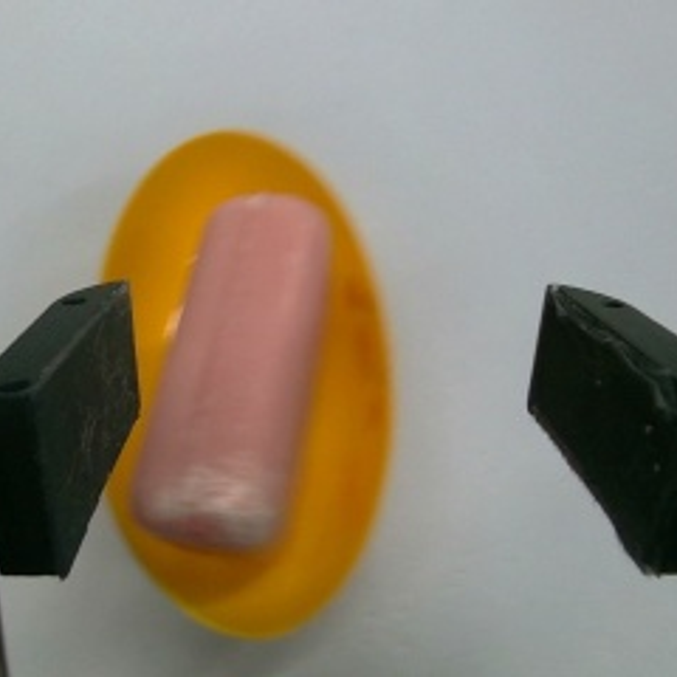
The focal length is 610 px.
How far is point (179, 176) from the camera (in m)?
0.171
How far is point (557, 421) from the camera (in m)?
0.101
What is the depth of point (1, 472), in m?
0.075
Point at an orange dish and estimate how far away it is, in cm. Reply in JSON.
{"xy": [356, 424], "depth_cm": 15.6}
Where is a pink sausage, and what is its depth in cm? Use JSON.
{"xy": [244, 370], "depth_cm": 12.1}
